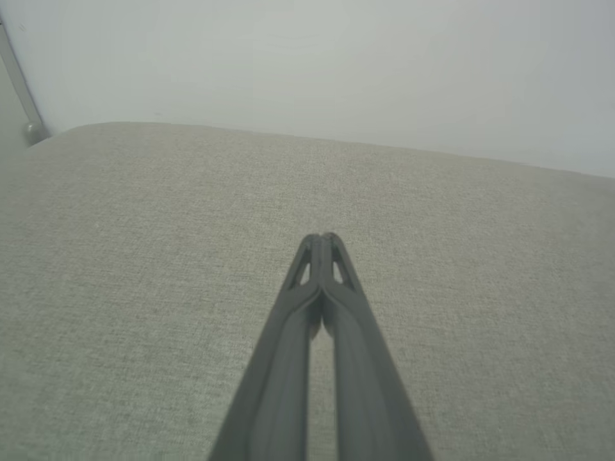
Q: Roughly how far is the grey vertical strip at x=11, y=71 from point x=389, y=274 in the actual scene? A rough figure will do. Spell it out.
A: Eighty-six centimetres.
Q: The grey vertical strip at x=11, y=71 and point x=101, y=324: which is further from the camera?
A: The grey vertical strip at x=11, y=71.
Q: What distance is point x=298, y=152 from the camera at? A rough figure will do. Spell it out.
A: Forty centimetres.
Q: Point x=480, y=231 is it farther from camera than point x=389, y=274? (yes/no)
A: Yes.
